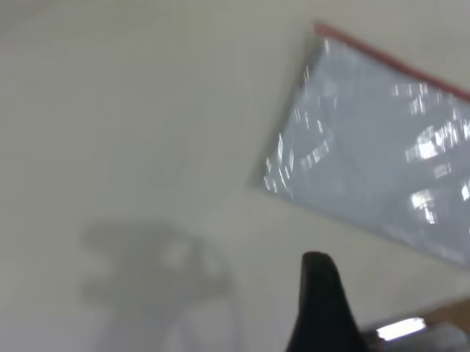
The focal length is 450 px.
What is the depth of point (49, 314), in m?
0.513
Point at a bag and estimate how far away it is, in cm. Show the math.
Location: (382, 147)
Endpoints: (359, 226), (423, 73)
Size in the image = sqrt((423 - 359)^2 + (226 - 73)^2) = 166 px
True size ≈ 22.2 cm
Depth = focal length * true size / size in the image = 450 * 22.2 / 166 = 60.2 cm
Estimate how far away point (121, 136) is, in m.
0.546
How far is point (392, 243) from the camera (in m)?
0.588
